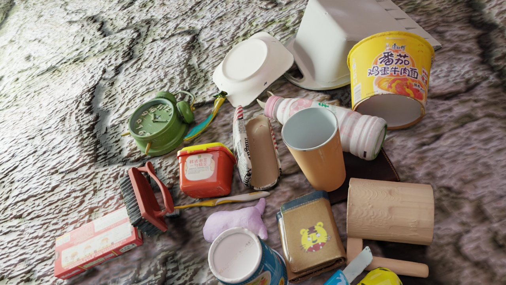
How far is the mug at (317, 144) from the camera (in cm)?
53.3
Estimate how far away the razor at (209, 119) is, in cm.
73.4
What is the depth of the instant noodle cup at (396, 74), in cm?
59.1
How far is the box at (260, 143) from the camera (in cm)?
62.5
